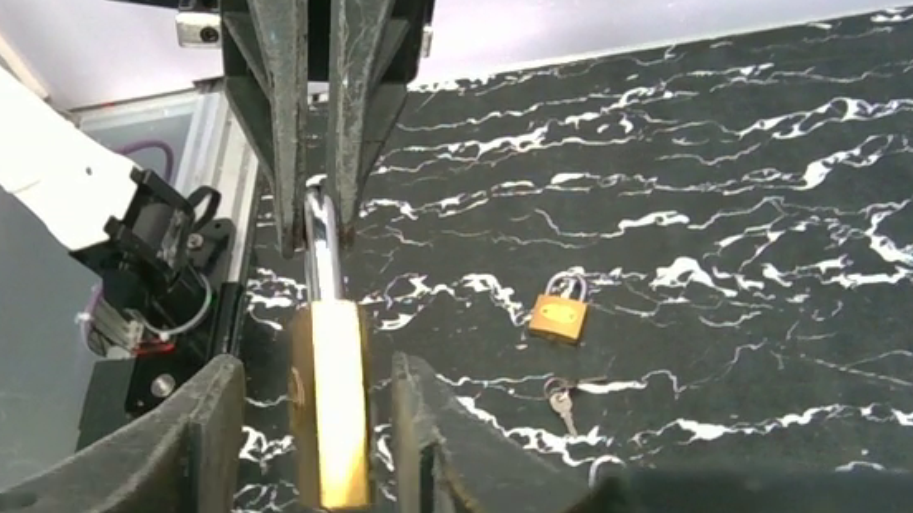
the small padlock lateral side vs the fingertips: right
forward gap from the gripper tips along the gripper's axis to the small padlock: 24.4 centimeters
